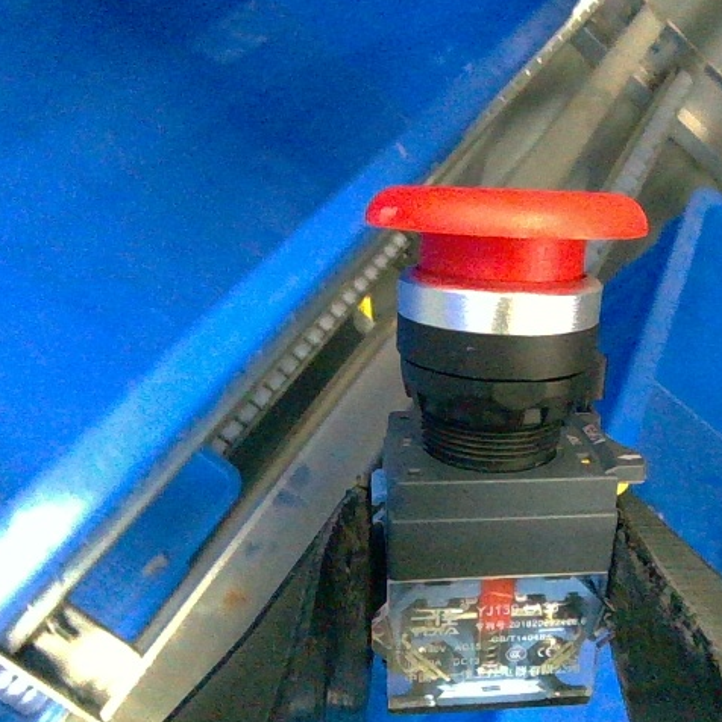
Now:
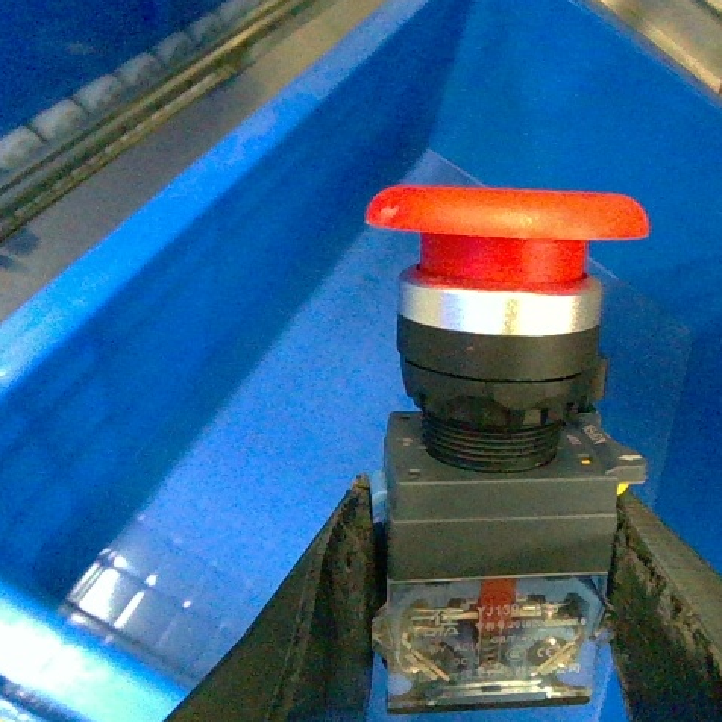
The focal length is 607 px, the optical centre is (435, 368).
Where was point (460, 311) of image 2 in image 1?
moved
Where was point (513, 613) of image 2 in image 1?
moved
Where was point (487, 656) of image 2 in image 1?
moved
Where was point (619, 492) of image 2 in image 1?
on the gripper
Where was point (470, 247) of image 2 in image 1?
moved
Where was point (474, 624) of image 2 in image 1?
moved
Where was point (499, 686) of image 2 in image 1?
moved
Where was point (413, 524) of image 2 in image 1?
moved
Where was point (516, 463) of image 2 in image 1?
moved
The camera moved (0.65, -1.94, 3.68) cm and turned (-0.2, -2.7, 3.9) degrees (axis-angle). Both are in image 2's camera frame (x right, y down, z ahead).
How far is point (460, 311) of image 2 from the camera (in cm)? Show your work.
Same point in image 1: it moved, so can't triangulate
Estimated depth ~ 7.7 cm
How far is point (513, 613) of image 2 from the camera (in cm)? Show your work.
Same point in image 1: it moved, so can't triangulate
Estimated depth ~ 8.8 cm
